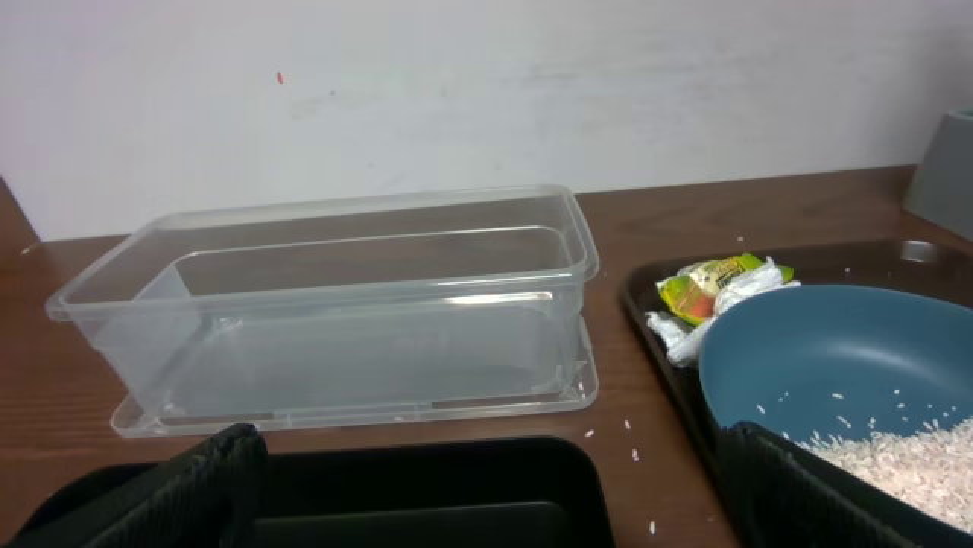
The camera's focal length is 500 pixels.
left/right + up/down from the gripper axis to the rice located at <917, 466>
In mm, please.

Right by 224mm; down by 129mm.

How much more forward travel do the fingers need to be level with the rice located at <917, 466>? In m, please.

0.115m.

